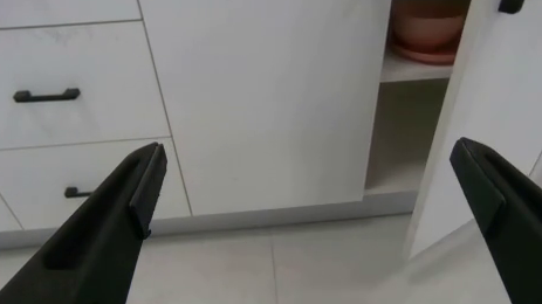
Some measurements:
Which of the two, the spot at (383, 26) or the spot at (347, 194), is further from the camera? spot at (347, 194)
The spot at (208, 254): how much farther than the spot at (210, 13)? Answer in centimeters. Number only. 28.8
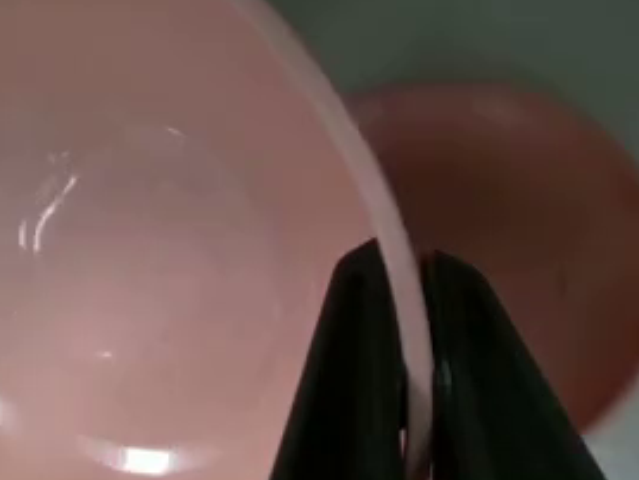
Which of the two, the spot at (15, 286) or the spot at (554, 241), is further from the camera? spot at (554, 241)
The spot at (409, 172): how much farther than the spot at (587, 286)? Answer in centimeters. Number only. 4.1
